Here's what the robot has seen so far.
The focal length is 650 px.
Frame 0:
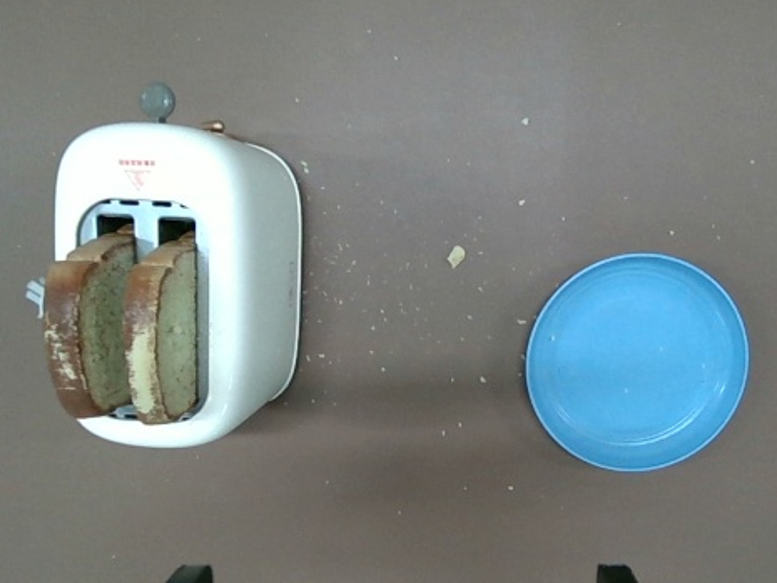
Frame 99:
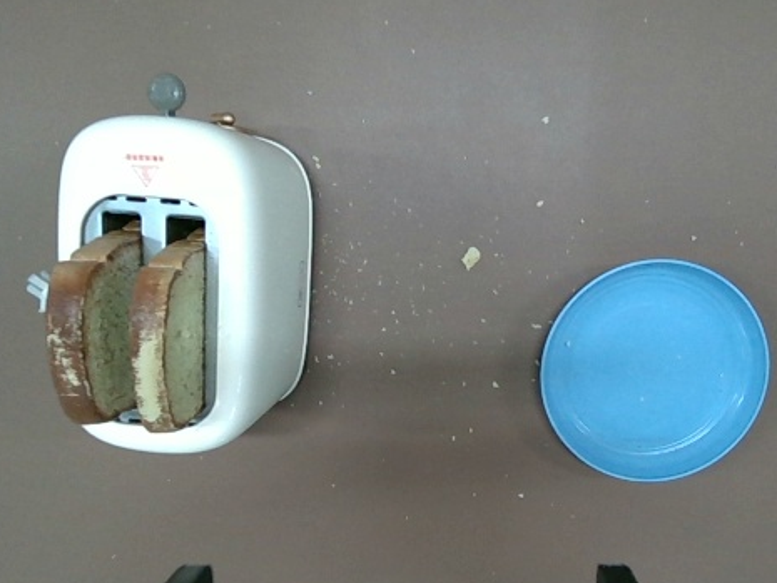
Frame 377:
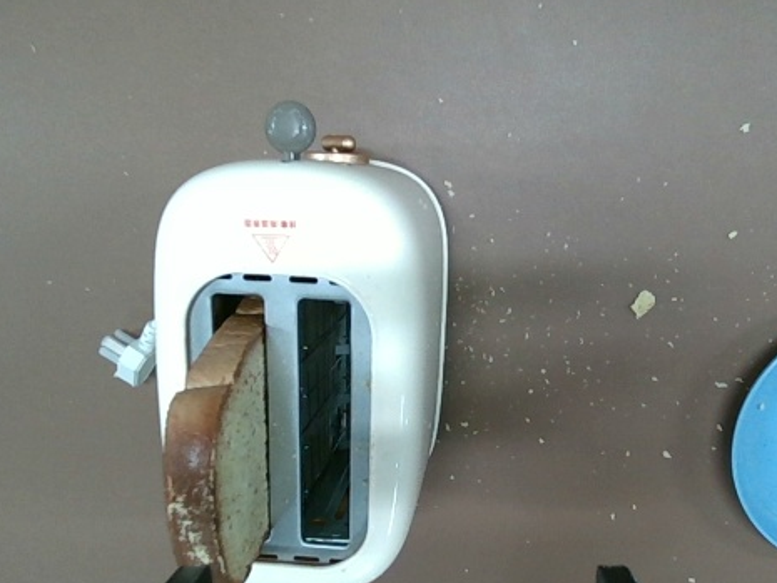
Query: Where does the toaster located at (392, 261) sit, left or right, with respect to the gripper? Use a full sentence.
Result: For alignment with the toaster located at (392, 261), the direction of travel is left.
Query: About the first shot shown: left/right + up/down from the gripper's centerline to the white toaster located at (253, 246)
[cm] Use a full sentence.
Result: Lining up the fingers on the white toaster located at (253, 246) means moving them 12.6 cm left and 9.8 cm up.
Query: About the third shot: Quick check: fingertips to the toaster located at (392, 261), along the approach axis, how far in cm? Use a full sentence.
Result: The remaining forward travel before the fingers are even with the toaster located at (392, 261) is 13.9 cm.
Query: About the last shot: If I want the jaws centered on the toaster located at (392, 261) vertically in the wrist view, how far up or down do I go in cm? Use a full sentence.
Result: Relative to where the jaws point in the wrist view, the toaster located at (392, 261) is 8.4 cm up.
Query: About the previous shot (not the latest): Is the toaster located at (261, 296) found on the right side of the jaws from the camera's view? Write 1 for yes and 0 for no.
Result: 0
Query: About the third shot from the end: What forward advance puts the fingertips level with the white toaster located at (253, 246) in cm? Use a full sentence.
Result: The approach depth from the fingertips to the white toaster located at (253, 246) is about 29.4 cm.
